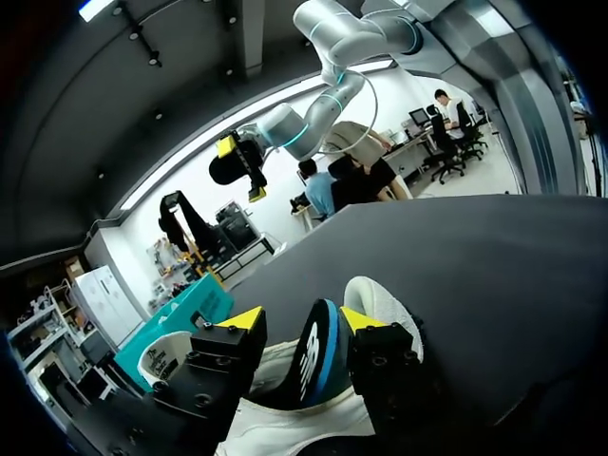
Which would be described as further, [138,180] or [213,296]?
[138,180]

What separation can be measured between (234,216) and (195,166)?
1.244 m

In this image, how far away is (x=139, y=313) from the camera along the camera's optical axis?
7.098 feet

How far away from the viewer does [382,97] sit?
3.312 meters

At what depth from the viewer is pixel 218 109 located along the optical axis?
8.398 feet

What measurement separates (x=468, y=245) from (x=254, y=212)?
9.942ft

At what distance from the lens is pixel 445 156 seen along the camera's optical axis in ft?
7.490

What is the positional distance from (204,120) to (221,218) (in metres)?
1.628

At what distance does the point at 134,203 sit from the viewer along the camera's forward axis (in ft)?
8.184

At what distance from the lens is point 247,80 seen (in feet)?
8.140

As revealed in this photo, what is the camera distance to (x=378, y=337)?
0.238 feet

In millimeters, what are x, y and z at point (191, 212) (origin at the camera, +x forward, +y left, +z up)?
(2120, 1321, 241)

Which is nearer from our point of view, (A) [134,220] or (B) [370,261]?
(B) [370,261]

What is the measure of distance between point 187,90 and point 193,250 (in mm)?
2520

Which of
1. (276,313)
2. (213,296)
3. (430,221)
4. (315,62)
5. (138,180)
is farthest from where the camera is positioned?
(315,62)

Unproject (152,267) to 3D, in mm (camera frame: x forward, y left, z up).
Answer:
(2825, 2689, -623)

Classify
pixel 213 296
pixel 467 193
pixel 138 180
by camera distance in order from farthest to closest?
pixel 138 180 → pixel 467 193 → pixel 213 296

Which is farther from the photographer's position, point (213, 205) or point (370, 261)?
point (213, 205)

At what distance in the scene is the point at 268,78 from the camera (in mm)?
2624

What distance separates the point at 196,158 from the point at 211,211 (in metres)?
0.961

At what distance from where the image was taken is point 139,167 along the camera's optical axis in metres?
2.383

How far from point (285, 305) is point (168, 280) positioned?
11.146 feet

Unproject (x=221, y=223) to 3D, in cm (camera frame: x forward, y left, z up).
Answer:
(258.7, 110.2, 12.2)
